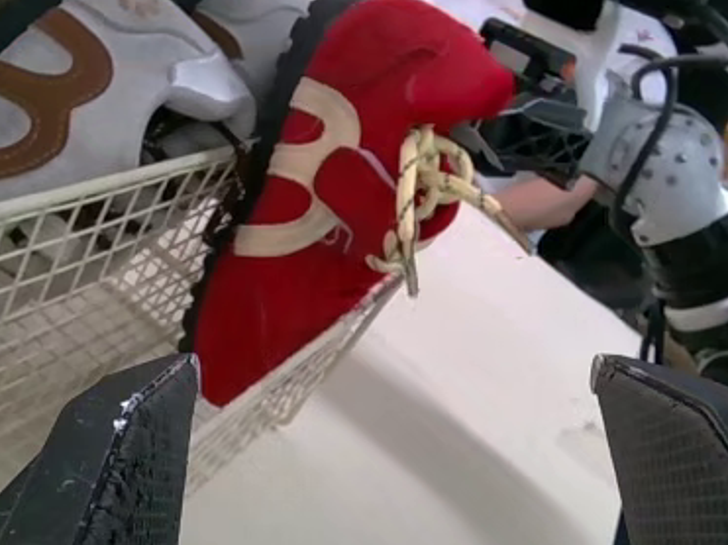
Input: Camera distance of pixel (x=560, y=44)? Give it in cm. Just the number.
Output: 34
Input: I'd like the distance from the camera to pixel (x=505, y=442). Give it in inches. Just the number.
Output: 20
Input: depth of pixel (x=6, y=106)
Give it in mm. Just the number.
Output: 217
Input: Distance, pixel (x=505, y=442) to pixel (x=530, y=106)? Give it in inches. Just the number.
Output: 10
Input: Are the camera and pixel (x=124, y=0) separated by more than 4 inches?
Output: Yes
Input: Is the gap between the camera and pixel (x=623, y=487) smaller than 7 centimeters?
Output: No
